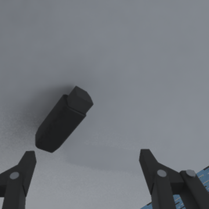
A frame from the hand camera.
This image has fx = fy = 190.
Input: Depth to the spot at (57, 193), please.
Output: 17.8 cm.
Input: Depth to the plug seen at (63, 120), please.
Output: 11.1 cm.
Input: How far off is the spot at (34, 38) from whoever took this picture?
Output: 9.7 cm.
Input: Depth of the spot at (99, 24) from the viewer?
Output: 10.3 cm.
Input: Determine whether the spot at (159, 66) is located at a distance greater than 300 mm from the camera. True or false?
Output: False.
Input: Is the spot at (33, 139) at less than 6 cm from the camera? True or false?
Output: False.
